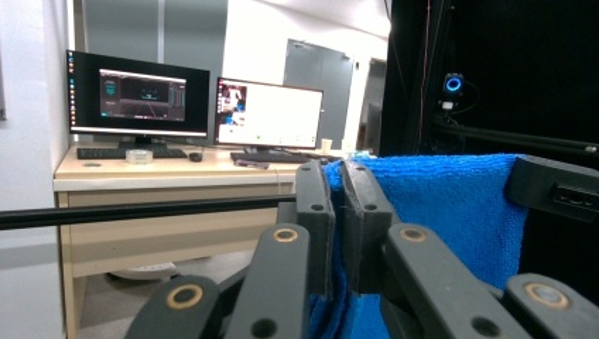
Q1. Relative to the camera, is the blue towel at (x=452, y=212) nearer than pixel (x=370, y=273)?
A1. no

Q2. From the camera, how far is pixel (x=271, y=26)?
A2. 4.20 metres or so.

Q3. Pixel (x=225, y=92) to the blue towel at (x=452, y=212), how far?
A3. Estimated: 1.58 metres.

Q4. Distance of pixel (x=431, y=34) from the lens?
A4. Looks like 1.30 metres.

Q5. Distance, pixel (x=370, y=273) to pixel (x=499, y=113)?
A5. Roughly 1.42 metres.

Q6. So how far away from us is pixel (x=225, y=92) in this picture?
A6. Close to 1.61 metres.

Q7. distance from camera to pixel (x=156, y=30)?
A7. About 1.60 metres.

